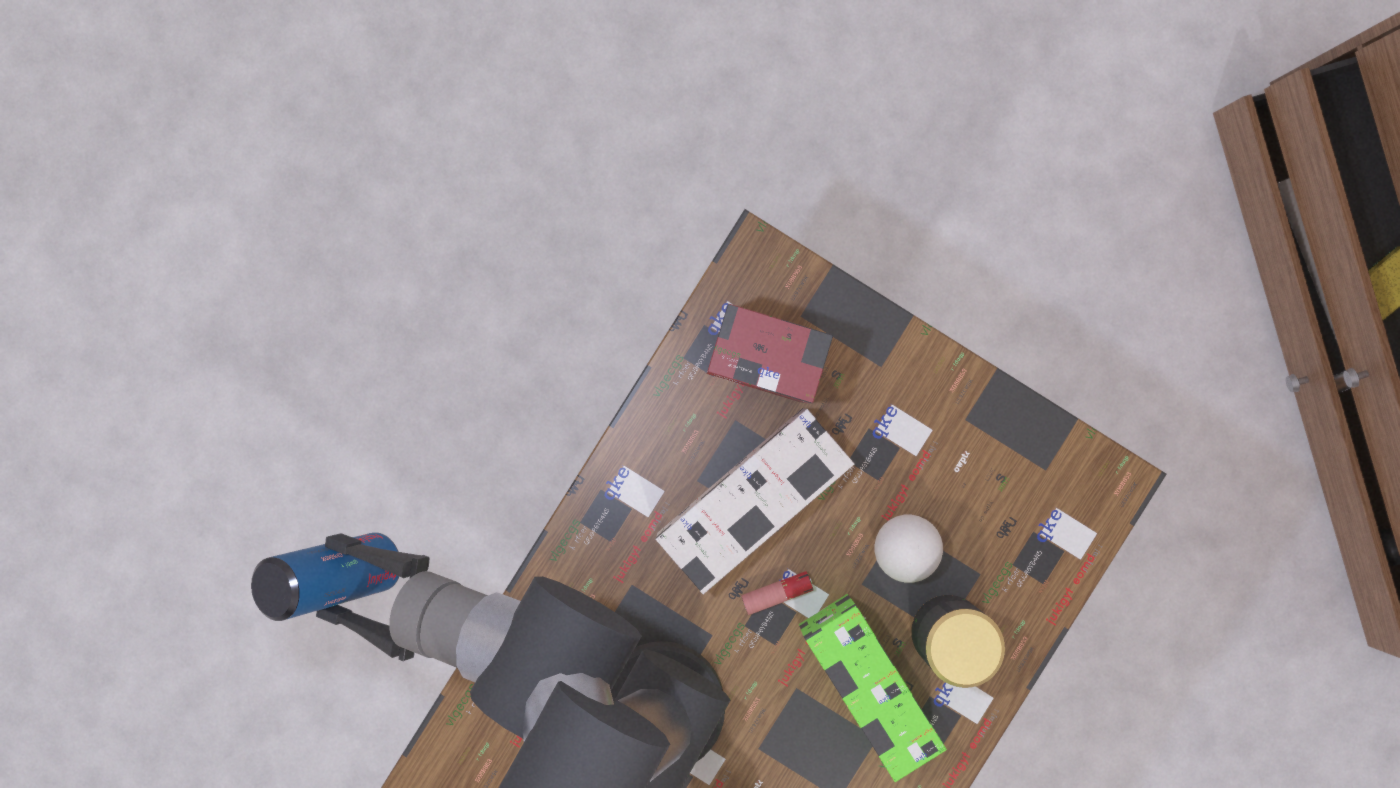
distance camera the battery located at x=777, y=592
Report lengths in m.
It's roughly 1.54 meters from the lens.
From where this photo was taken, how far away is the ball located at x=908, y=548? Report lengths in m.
Close to 1.49 meters.
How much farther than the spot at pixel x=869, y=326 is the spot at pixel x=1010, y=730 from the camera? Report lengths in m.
0.82 meters more distance.
